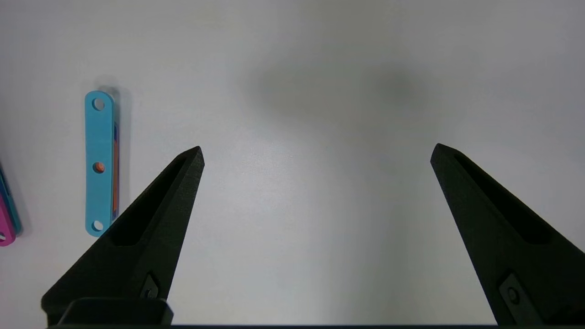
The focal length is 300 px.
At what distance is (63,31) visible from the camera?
221 mm

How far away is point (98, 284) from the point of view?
67mm

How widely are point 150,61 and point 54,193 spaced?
14.1cm

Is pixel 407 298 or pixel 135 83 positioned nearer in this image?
pixel 135 83

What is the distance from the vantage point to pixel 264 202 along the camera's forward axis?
25.6cm

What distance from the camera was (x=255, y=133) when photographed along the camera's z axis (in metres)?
0.243

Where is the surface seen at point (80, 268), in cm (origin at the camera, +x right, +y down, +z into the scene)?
(-5.1, 2.4, 7.0)

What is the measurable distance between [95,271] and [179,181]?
0.038m

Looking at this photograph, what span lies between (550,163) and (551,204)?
39 millimetres

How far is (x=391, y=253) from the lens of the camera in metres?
0.269

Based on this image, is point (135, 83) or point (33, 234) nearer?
point (135, 83)

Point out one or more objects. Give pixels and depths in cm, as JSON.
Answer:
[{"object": "light-blue strip", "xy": [98, 164], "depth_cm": 23.9}]

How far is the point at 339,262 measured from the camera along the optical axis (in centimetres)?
26.9

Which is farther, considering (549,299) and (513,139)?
(513,139)

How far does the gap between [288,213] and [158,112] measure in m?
0.134

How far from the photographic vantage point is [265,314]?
0.279 metres

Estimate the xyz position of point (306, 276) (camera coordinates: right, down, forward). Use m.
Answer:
(0.011, 0.098, 0.271)

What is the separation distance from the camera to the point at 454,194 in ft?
0.344
